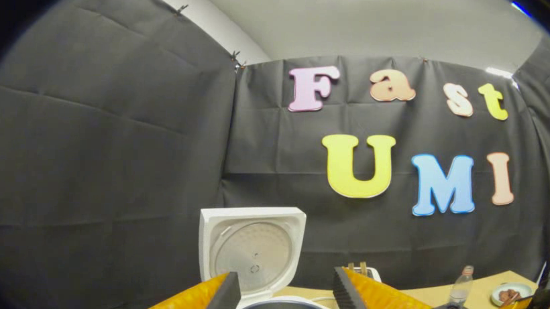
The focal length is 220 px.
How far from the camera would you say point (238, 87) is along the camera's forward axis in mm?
1380

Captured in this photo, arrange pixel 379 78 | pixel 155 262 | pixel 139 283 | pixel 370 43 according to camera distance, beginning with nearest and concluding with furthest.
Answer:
pixel 139 283, pixel 155 262, pixel 379 78, pixel 370 43

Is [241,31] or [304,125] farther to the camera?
[241,31]

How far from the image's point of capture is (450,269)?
0.607m

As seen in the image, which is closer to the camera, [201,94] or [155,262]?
[155,262]

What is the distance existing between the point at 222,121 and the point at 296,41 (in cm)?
236.8

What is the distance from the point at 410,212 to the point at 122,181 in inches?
46.64

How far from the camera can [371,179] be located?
0.895 meters

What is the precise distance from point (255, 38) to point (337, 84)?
93.82 inches

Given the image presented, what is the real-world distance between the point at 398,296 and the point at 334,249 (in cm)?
89.3

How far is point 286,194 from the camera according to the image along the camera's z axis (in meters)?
1.005

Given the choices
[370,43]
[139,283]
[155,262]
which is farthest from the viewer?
[370,43]

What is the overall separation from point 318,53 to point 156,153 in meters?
3.002

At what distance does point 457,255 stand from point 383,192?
0.546 meters

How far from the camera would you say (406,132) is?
91.8 cm

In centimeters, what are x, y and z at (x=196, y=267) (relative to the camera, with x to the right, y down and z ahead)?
(-38.4, 59.8, 83.7)

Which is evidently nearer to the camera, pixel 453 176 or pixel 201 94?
pixel 453 176

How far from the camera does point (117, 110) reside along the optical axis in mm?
611

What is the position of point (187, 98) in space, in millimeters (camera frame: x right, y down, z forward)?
(-434, -324, 977)

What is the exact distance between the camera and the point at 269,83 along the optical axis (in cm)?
131.1

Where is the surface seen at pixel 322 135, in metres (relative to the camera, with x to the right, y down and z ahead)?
(0.241, -0.115, 1.064)

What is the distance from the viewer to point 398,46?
222.9cm

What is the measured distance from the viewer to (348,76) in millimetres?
1158
